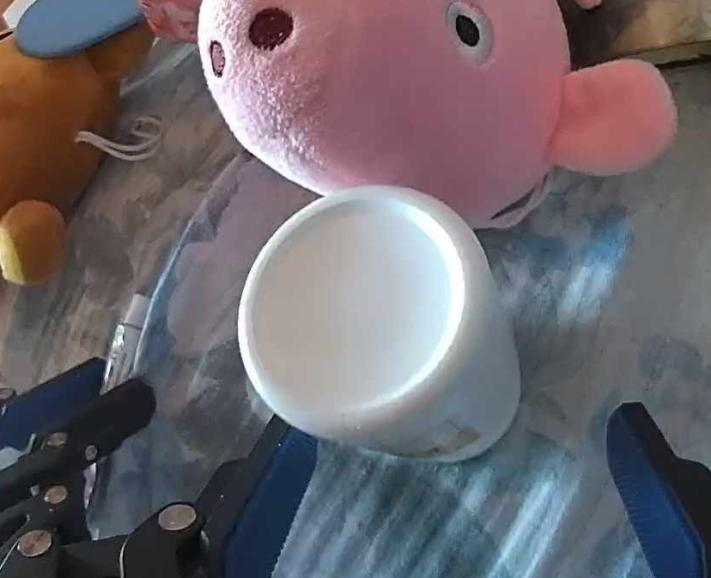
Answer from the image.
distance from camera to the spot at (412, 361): 74 mm
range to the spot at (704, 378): 116 mm
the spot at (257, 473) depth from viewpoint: 91 mm
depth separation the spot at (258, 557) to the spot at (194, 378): 90 mm
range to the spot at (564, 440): 125 mm
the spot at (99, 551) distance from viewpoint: 75 mm
